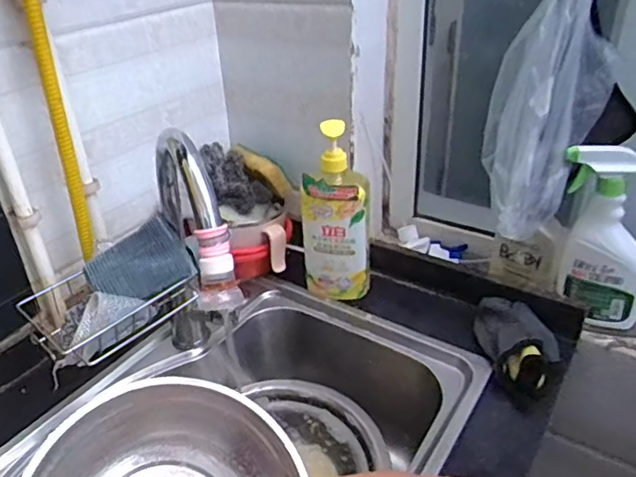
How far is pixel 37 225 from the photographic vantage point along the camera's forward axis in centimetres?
65.8

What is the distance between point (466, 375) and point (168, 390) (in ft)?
1.206

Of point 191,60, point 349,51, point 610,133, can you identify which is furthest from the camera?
point 191,60

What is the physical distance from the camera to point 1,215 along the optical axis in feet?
2.093

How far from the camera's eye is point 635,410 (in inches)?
29.40

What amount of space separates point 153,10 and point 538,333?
0.663 meters

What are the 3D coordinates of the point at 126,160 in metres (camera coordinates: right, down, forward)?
(-0.283, -0.115, 0.775)

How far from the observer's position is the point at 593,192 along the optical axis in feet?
2.275

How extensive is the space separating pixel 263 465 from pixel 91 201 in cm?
41.0

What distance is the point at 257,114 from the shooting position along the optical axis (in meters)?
0.896

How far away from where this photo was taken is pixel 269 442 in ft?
1.750

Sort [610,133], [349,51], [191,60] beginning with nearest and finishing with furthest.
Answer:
[610,133]
[349,51]
[191,60]

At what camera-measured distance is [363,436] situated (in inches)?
28.54

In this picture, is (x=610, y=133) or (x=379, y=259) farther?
(x=379, y=259)

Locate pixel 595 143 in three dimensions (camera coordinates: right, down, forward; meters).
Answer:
(0.340, -0.118, 0.683)

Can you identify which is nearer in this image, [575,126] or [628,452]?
[575,126]

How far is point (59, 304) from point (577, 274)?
0.698 m

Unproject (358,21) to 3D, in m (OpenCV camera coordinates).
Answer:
(0.054, -0.297, 0.730)

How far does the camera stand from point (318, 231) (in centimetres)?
76.9

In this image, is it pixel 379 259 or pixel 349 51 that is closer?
pixel 349 51

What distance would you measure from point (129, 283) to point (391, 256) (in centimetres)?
40.8

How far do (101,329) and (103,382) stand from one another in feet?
0.651

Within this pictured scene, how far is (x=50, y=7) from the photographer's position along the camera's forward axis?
61.8 cm
